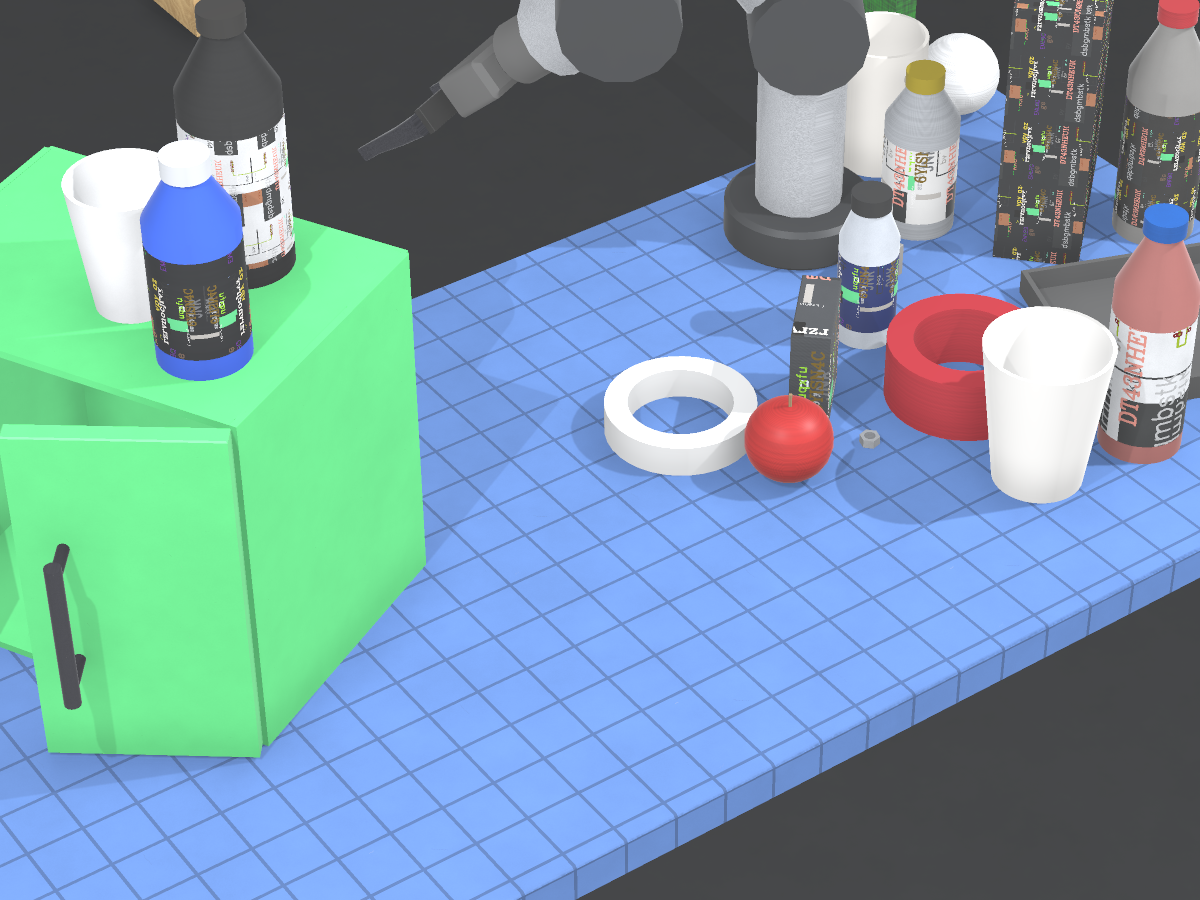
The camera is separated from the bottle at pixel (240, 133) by 1.86 m.
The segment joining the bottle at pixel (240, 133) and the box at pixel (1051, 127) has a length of 0.72 m.
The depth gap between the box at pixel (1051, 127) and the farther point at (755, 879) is 0.83 m.
